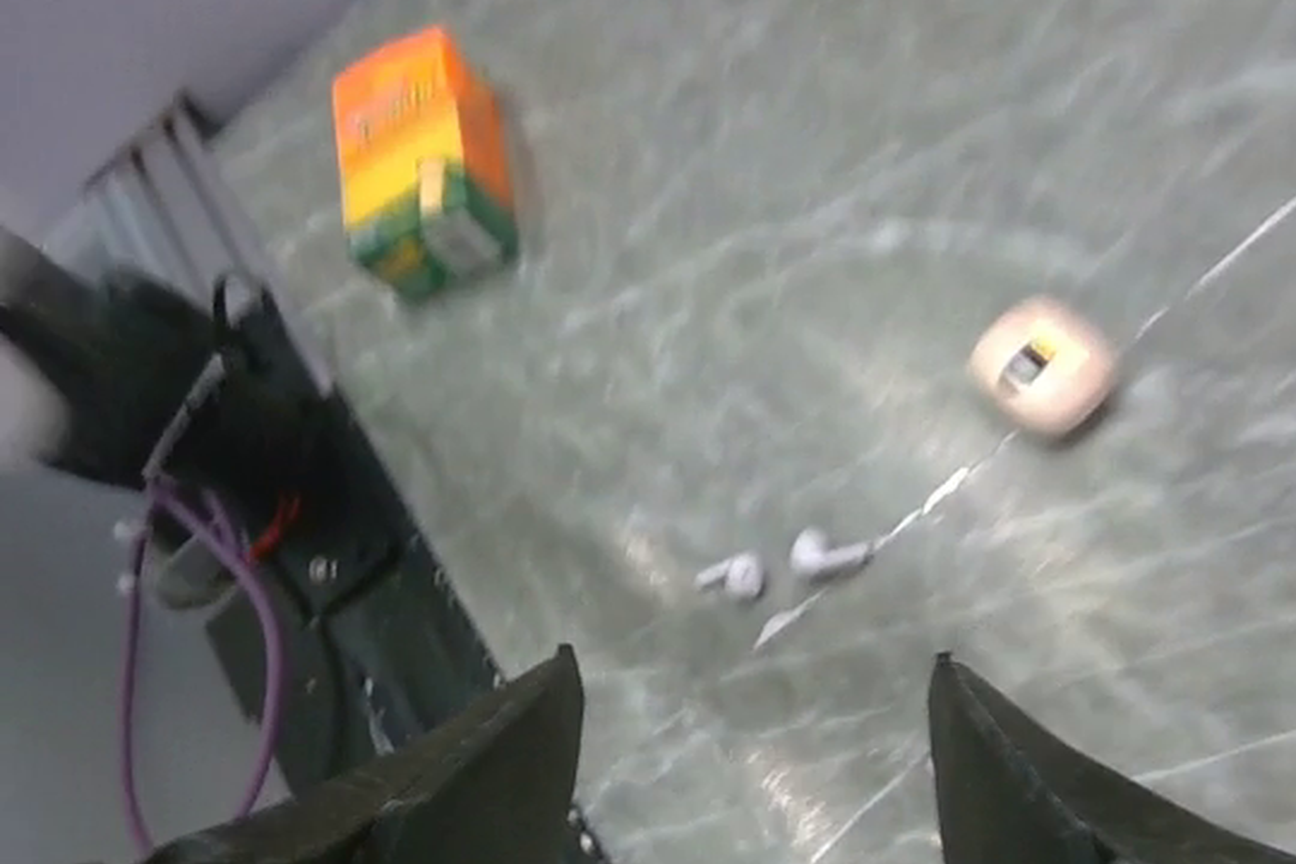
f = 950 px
> Would you mind estimating how wide the beige case at (1074, 380) is? In centimeters, please. Round it.
5 cm.
> In this picture, how far from the camera is the white stemmed earbud at (819, 560)? In centimeters, please. Round it.
39 cm.
> How far away does the beige case at (1074, 380) sit from the point where this was shot? In centimeters, please. Round it.
36 cm.
